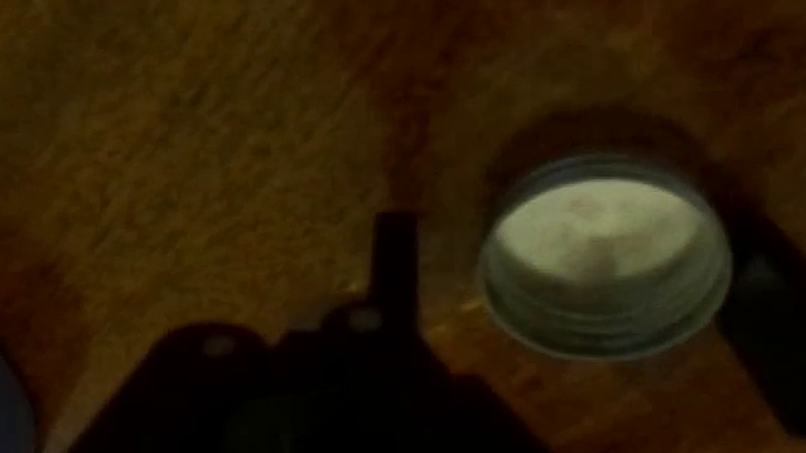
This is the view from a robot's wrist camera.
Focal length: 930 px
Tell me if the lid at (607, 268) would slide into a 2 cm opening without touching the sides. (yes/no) no
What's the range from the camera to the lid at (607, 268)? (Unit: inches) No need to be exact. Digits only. 7
